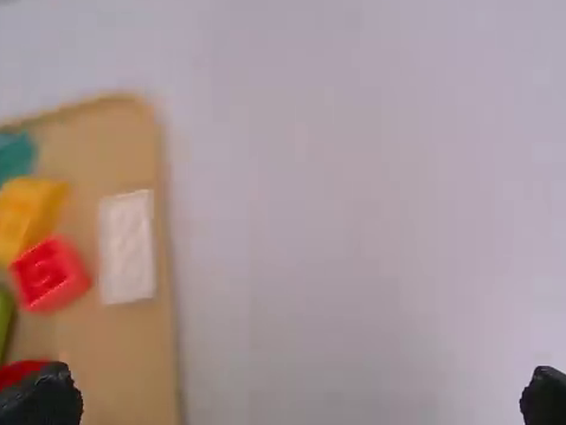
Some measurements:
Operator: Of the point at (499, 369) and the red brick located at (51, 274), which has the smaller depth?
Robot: the point at (499, 369)
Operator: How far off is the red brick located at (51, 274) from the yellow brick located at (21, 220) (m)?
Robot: 0.043 m
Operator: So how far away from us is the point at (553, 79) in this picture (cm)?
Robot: 25.7 cm
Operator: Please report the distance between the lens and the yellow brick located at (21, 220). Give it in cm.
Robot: 27.8 cm
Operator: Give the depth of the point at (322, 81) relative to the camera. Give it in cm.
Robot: 29.0 cm
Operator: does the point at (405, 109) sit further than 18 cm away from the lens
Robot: yes
